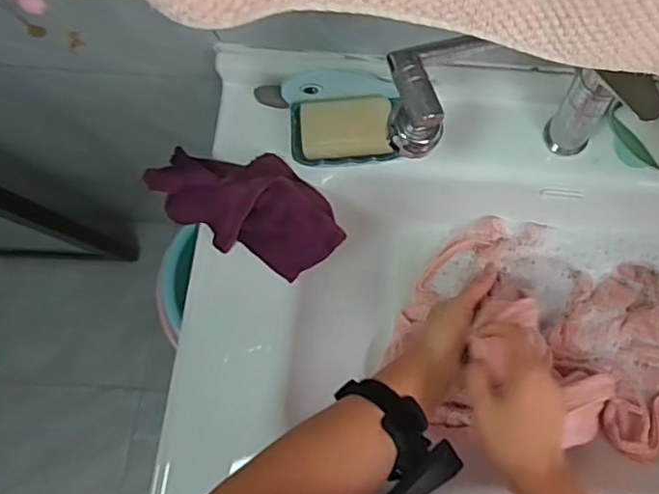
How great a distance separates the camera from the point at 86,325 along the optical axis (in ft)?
4.714

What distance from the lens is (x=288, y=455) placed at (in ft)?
1.453

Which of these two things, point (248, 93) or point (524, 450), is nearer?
point (524, 450)

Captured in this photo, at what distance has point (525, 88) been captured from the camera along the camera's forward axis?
636 mm

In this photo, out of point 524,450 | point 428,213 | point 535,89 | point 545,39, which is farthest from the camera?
point 428,213

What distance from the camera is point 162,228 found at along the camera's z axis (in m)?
1.448

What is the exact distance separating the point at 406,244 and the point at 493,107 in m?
0.205

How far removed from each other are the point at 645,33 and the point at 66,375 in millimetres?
1376

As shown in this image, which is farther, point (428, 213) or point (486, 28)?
point (428, 213)

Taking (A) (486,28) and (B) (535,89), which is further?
(B) (535,89)

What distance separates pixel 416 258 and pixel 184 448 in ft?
1.102

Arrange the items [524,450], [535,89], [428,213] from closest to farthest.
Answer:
[524,450] → [535,89] → [428,213]

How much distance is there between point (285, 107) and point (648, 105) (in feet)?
1.294

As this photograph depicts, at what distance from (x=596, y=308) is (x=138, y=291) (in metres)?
1.048

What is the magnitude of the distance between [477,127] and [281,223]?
248 mm

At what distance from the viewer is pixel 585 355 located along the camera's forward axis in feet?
2.250

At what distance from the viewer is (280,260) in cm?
63.9

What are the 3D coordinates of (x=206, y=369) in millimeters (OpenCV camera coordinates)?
(-116, 123, 651)

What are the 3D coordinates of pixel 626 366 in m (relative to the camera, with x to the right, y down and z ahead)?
(0.364, 0.147, 0.681)

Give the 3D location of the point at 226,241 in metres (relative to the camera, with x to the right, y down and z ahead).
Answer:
(-0.100, -0.007, 0.660)

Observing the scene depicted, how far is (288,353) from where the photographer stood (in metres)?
0.662

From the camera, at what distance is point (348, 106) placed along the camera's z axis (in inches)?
25.33

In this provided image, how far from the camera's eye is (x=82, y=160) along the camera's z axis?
1.286 meters
